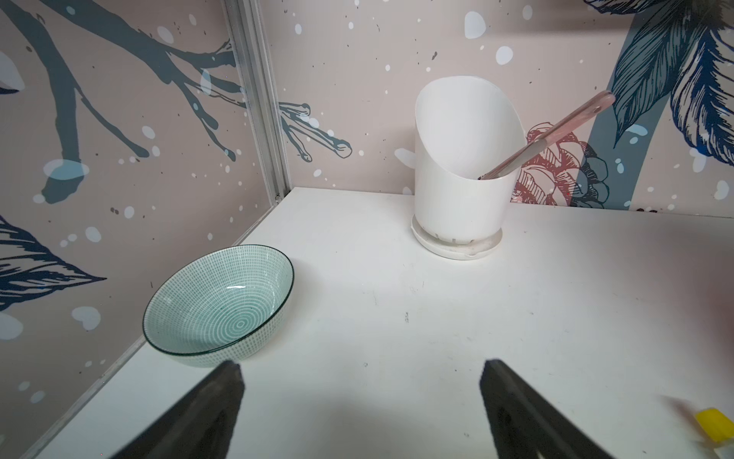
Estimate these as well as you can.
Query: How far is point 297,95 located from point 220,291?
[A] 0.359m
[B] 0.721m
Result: A
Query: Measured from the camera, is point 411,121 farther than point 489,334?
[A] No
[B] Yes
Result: B
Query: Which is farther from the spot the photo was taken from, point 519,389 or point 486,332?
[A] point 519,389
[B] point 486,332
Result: B
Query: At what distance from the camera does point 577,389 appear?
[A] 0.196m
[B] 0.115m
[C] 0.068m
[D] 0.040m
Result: A
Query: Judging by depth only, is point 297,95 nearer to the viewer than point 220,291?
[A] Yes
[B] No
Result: B
